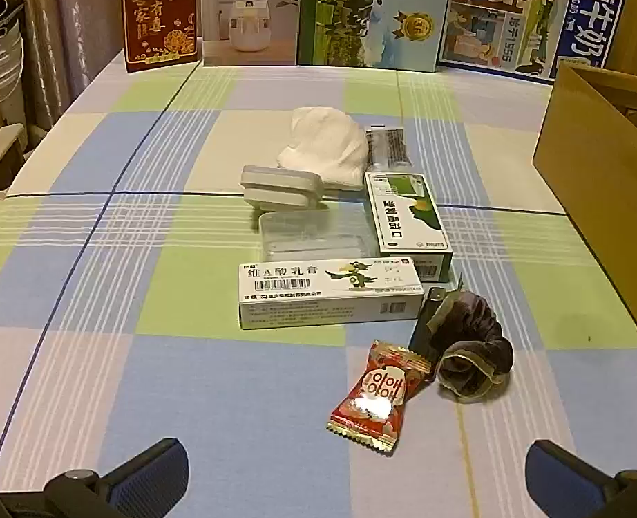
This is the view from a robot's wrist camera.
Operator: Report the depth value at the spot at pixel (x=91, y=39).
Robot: I'd say 148.4 cm.
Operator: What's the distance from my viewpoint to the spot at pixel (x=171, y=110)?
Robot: Around 59.5 cm.
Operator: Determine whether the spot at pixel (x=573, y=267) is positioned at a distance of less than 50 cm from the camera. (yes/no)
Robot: yes
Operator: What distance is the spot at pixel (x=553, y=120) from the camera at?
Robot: It's about 48.7 cm away.
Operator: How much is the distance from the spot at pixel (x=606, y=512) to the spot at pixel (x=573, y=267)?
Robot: ~39.1 cm
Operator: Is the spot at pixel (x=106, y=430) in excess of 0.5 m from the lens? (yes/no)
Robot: no
